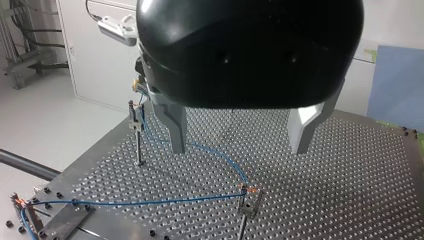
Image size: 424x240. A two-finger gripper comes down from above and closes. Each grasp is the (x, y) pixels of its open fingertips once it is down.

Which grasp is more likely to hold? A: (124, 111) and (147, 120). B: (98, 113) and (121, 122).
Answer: A

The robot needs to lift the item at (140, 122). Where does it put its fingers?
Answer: [[120, 116], [152, 112]]

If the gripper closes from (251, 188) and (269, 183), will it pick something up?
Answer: No

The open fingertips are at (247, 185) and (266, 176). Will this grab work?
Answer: No

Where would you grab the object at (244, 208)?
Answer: [[226, 190], [274, 207]]

